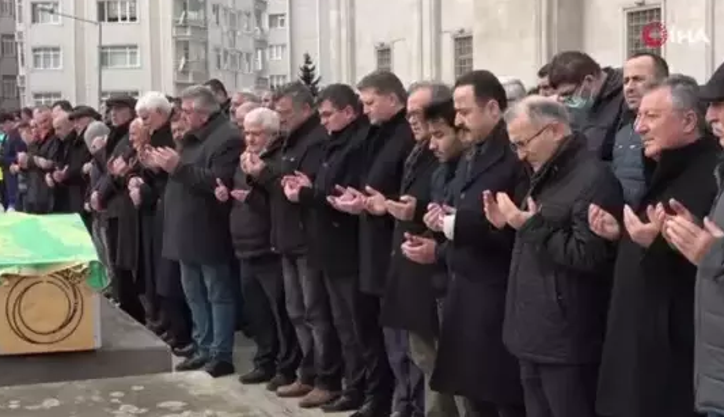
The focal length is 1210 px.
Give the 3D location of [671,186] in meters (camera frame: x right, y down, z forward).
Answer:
(1.20, -0.08, 4.70)

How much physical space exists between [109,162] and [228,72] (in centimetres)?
6734

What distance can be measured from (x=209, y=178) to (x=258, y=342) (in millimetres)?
1207

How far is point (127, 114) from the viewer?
409 inches

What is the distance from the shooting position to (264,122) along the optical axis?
7970mm

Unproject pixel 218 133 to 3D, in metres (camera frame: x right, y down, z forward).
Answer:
(-1.04, -0.54, 8.70)

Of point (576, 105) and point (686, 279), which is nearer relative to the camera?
point (686, 279)

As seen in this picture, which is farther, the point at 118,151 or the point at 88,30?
the point at 88,30

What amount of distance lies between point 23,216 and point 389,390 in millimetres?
2439

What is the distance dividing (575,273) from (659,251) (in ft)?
1.70

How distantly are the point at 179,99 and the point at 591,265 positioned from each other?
15.8 feet

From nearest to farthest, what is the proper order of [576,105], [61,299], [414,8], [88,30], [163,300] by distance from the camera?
[61,299] < [576,105] < [163,300] < [414,8] < [88,30]

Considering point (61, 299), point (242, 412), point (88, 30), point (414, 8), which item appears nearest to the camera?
point (242, 412)

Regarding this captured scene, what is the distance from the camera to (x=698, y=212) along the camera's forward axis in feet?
15.1

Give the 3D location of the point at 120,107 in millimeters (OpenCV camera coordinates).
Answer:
(-2092, -870, 10459)

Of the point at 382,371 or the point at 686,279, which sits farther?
the point at 382,371

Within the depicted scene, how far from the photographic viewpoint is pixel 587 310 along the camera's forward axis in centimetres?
508

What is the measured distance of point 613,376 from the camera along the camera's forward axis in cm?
477

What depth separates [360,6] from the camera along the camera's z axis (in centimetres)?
3018

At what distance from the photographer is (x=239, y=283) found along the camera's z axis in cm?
887

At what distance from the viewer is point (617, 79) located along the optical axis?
677cm

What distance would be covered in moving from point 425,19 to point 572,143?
21852 millimetres

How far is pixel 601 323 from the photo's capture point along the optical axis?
512 cm
